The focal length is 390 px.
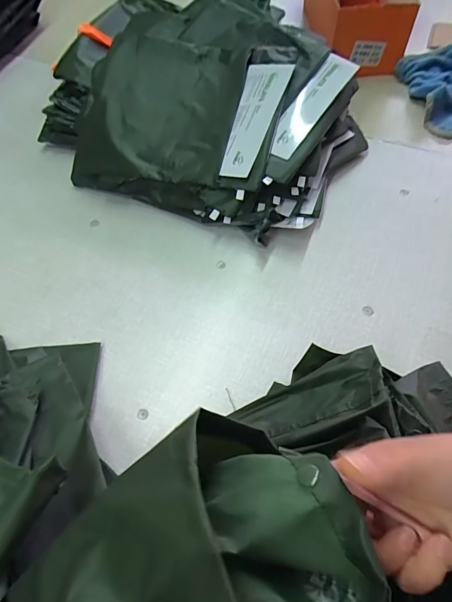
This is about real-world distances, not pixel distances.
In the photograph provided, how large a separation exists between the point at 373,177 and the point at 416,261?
183mm

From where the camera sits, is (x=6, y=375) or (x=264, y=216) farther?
(x=264, y=216)

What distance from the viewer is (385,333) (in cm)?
51.5

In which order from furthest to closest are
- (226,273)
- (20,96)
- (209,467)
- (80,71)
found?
(20,96), (80,71), (226,273), (209,467)

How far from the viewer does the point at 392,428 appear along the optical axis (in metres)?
0.34

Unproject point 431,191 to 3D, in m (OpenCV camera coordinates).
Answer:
(0.340, -0.179, 0.662)

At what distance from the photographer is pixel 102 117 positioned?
0.64m

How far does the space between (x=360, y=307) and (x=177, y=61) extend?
0.49 m

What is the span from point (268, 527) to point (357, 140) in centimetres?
67.7

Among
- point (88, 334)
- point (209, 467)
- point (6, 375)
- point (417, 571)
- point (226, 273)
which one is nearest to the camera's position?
point (417, 571)

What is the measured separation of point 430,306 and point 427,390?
0.15 m

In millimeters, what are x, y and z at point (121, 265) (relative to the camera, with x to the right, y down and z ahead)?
(-159, -52, 591)

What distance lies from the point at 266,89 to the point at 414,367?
1.510ft

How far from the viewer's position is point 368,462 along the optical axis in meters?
0.18

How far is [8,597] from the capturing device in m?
0.26

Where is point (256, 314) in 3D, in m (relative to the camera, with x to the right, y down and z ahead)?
(0.042, 0.021, 0.535)

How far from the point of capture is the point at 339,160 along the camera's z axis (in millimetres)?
687

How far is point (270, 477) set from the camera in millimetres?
197

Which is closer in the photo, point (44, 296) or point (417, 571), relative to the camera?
point (417, 571)

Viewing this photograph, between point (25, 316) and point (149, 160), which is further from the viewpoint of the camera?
point (149, 160)

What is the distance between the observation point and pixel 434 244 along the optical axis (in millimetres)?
598

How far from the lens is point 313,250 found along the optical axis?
1.933 ft

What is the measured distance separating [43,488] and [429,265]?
1.844 ft
